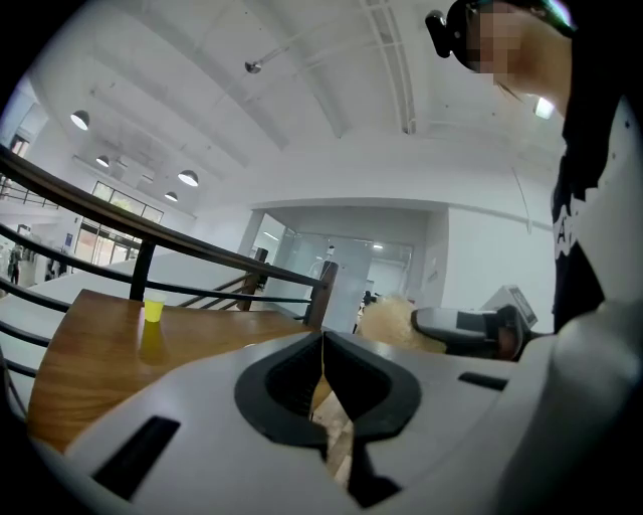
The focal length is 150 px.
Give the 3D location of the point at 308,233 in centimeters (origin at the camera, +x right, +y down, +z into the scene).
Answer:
(-38.4, -69.2, 465.8)

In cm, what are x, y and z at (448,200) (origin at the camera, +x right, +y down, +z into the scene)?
(146.5, -63.9, 138.5)

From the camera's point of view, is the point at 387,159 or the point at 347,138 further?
the point at 347,138

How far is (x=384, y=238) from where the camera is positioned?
3514mm

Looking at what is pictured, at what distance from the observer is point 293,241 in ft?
15.910

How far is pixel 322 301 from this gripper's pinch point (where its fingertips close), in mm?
1779

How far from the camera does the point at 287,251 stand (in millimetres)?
4676

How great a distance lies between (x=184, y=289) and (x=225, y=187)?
4.892m

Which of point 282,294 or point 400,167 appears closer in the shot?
point 400,167

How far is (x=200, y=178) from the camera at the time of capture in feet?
13.234

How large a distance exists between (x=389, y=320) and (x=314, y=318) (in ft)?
5.684

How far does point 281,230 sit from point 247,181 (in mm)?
1752

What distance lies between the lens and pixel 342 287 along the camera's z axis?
3797 mm

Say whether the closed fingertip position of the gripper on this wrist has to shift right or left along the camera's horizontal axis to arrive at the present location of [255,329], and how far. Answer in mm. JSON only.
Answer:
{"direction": "left", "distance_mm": 296}

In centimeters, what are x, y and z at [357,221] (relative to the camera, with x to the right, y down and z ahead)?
(93.2, -89.3, 382.6)

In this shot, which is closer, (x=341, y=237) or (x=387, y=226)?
(x=387, y=226)

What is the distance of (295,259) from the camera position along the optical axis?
15.186 feet

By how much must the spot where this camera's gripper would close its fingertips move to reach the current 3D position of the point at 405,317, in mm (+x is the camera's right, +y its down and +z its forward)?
(77, 8, 25)

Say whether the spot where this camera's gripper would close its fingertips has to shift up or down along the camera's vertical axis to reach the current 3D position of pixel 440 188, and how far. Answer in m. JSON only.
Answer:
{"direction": "up", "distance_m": 0.868}

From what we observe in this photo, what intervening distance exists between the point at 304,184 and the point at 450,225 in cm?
223.0

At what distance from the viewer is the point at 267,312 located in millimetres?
914

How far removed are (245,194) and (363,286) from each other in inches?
145.02

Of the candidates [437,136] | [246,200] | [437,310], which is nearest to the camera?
[437,310]

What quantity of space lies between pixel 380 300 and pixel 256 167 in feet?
14.768

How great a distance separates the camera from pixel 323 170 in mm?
2384

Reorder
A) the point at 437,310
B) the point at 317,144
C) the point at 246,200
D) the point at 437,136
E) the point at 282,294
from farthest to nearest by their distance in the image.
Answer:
the point at 282,294 > the point at 246,200 > the point at 317,144 > the point at 437,136 > the point at 437,310

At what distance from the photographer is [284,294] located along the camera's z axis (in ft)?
13.632
